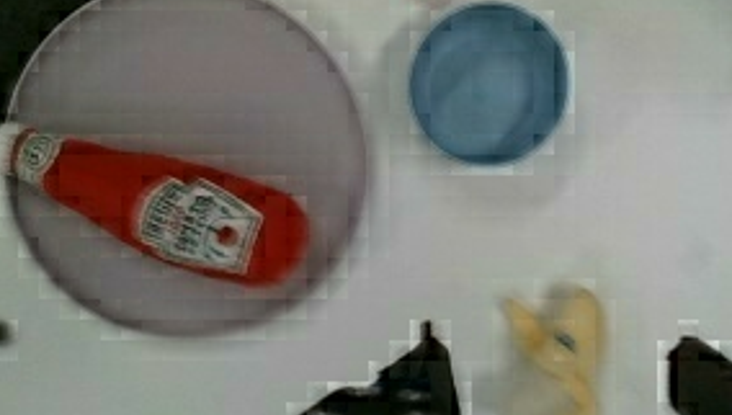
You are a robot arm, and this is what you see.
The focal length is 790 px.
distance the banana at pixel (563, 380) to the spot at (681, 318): 3.8 in
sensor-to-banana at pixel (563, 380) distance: 22.0 in
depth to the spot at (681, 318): 22.0 in
